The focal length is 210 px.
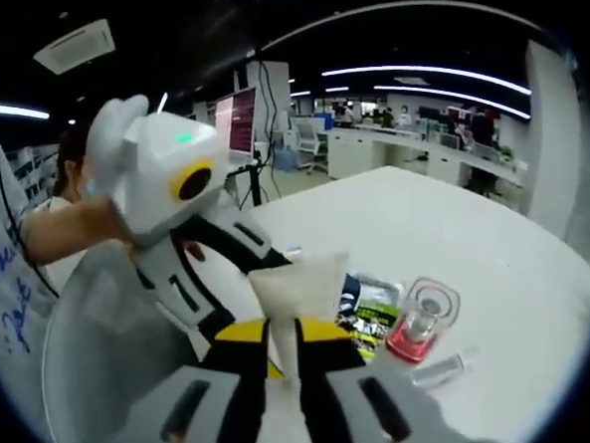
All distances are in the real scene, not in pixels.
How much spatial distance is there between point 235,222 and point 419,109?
5.810m

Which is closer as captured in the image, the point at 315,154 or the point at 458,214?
the point at 458,214

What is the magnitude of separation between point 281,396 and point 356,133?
329.0 cm

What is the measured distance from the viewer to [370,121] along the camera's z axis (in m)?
4.760

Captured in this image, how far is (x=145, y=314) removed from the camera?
268 mm

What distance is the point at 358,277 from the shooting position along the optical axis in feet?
1.153

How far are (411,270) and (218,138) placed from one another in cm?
39.2

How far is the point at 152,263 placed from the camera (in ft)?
0.350

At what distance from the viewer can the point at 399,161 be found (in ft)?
9.672

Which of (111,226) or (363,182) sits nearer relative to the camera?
(111,226)

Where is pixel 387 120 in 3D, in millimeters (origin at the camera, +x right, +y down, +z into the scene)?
(2394, -2575, 4553)

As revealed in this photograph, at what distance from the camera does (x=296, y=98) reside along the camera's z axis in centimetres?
508.8

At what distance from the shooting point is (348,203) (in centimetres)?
63.7

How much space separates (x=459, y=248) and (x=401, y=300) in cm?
25.8

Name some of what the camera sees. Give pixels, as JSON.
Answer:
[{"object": "clear jar", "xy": [421, 322]}]

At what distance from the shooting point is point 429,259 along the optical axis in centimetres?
37.5

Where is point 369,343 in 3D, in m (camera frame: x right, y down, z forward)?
(0.101, 0.162, 0.231)

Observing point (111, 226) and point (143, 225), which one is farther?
point (111, 226)
